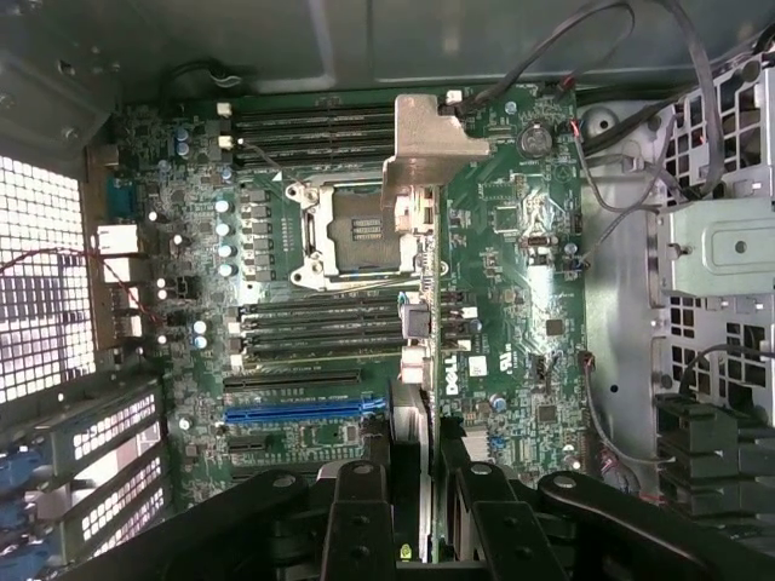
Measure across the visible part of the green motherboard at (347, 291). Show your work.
True span ≈ 28.4 cm
Endpoints: (152, 307), (581, 274)
Apparent span = √((581 - 152)² + (307 - 274)²) = 430 px
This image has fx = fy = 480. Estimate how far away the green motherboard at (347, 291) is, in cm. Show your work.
Depth = focal length × true span / apparent span = 480 × 28.4 / 430 = 31.7 cm
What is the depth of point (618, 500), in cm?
9.5
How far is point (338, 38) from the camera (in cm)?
24.8
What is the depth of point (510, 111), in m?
0.311
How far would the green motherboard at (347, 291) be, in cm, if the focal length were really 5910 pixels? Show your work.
Depth = focal length × true span / apparent span = 5910 × 28.4 / 430 = 390.3 cm
